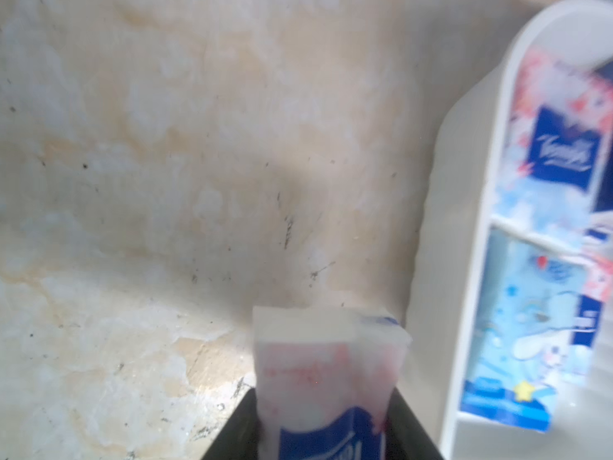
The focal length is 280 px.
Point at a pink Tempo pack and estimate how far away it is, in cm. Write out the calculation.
Location: (328, 354)
Edges: (257, 398), (389, 398)
Size in the image = 389 - 257 = 132 px
Real size: about 3.6 cm
Distance from the camera = focal length * real size / size in the image = 280 * 3.6 / 132 = 7.6 cm
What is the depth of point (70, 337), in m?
0.14
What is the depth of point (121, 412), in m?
0.14
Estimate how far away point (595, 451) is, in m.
0.17
